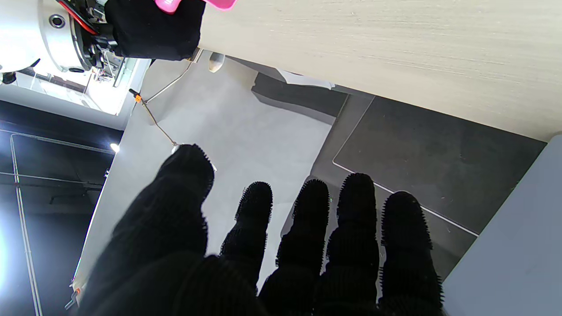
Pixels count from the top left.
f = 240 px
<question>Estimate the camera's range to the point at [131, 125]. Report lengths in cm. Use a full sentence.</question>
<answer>In camera coordinates, the point at [131, 125] has a depth of 93.7 centimeters.</answer>
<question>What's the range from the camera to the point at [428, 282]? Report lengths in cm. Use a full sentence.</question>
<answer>The point at [428, 282] is at a depth of 9.2 centimeters.</answer>
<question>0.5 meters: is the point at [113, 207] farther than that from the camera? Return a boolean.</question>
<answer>true</answer>
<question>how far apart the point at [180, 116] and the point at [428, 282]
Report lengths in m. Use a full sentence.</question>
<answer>distance from the point at [180, 116] to the point at [428, 282] is roughly 0.911 meters</answer>
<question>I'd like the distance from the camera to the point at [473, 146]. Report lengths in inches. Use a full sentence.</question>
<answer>The point at [473, 146] is at a depth of 16.2 inches.</answer>
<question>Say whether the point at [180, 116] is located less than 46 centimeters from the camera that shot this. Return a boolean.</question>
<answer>false</answer>
